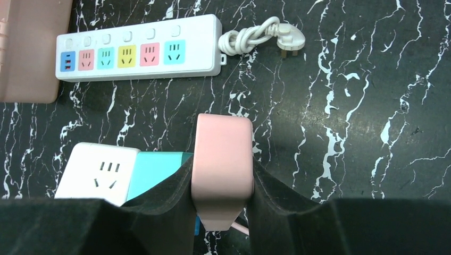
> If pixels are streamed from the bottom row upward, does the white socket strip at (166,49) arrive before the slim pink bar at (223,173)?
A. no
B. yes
A
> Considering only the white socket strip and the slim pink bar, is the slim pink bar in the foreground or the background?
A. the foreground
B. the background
A
